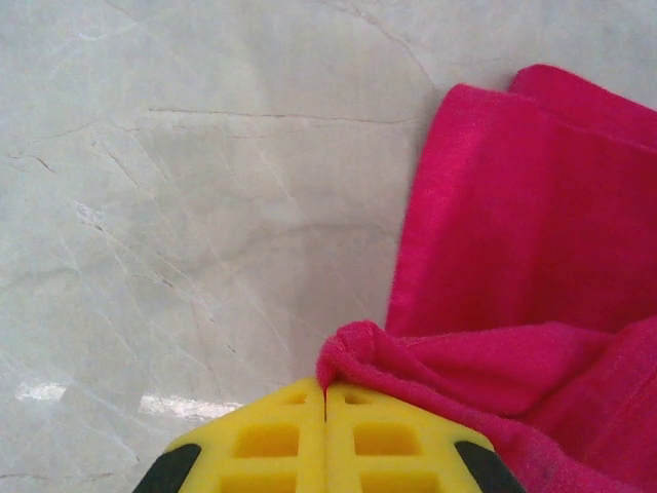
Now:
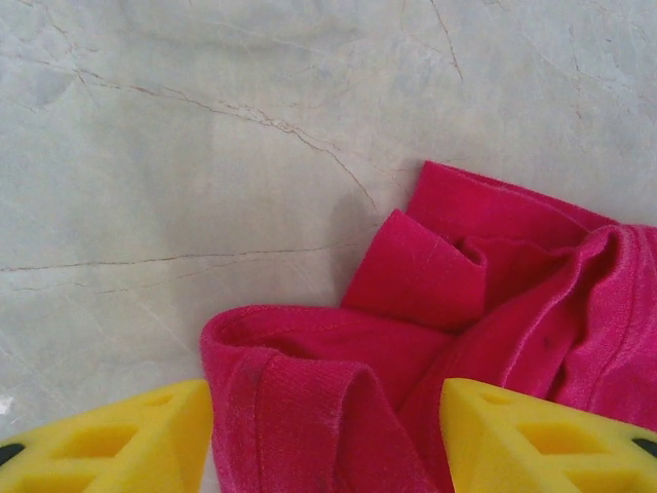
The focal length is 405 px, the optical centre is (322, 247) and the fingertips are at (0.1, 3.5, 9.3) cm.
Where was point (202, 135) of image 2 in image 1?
[309, 18]
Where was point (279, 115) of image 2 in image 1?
[366, 8]
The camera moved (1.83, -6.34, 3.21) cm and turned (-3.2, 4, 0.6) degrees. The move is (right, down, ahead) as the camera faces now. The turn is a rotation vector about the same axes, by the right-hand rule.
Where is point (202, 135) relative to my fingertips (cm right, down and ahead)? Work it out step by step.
In image 1: (309, 18)
Lens distortion: small
Without the rotation = (309, 18) rotated by (3.2, -4, -0.6) degrees = (277, -14)
Shift in y = -14 - 135 = -149 px
Pixels from centre = -14 - 247 = -261 px
Depth = (focal length * move down - pixels from centre * move ahead) / shift = (405 * (-6.34) - (-261) * 3.21) / (-149) = (-2567.7 - (-837.81)) / (-149) = -1729.89 / (-149) = 11.6 cm
Right of the camera = (x - centre x) * depth / focal length = (202 - 322) * 11.6 / 405 = -3.4 cm
Down from the camera = (y - centre y) * depth / focal length = (135 - 247) * 11.6 / 405 = -3.2 cm
From the fingertips = (right, down, depth) - fingertips = (-3.4, -3.2, 11.6) - (0.1, 3.5, 9.3) = (-3.5, -6.7, 2.3) cm
Between the fingers? no
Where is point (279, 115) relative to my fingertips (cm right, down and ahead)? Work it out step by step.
In image 1: (366, 8)
Lens distortion: small
Without the rotation = (366, 8) rotated by (3.2, -4, -0.6) degrees = (336, -23)
Shift in y = -23 - 115 = -138 px
Pixels from centre = -23 - 247 = -270 px
Depth = (focal length * move down - pixels from centre * move ahead) / shift = (405 * (-6.34) - (-270) * 3.21) / (-138) = (-2567.7 - (-866.7)) / (-138) = -1701 / (-138) = 12.3 cm
Right of the camera = (x - centre x) * depth / focal length = (279 - 322) * 12.3 / 405 = -1.3 cm
Down from the camera = (y - centre y) * depth / focal length = (115 - 247) * 12.3 / 405 = -4.0 cm
From the fingertips = (right, down, depth) - fingertips = (-1.3, -4.0, 12.3) - (0.1, 3.5, 9.3) = (-1.4, -7.5, 3.0) cm
Between the fingers? no
